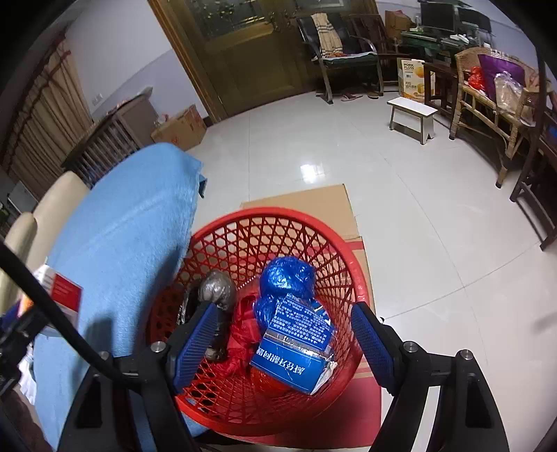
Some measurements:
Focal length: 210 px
[request] What distance separates the point at (257,93) from the camera (centimeters)? Round it.
[reply] About 197 cm from the camera.
[request] Distance from the point at (271,387) to the point at (346,181) (centimeters)? Round it.
[reply] I'd say 102 cm.
[request] For this image, determine the depth of the point at (212,359). Give it in centimeters. Round it.
[reply] 24 cm, roughly.
[request] Need the farther of the point at (346,181) and the point at (124,124) from the camera.
[reply] It's the point at (124,124).
[request] Which object has the greater depth, the point at (271,387) or the point at (265,215)?
[reply] The point at (265,215), it's more distant.
[request] Say whether the point at (414,95) is located less than 100 cm from the camera that shot this.
[reply] No.
